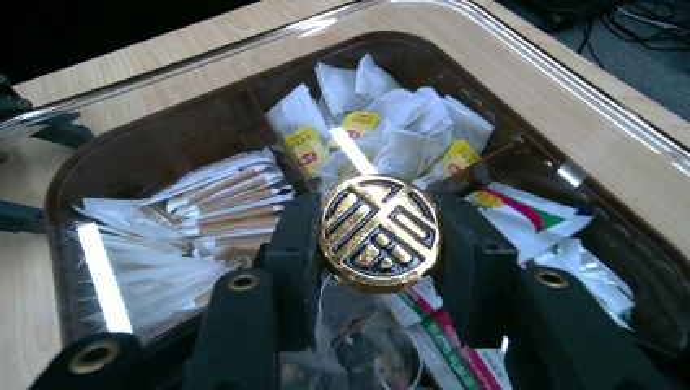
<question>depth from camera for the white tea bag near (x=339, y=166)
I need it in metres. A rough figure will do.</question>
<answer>Roughly 0.21 m.</answer>
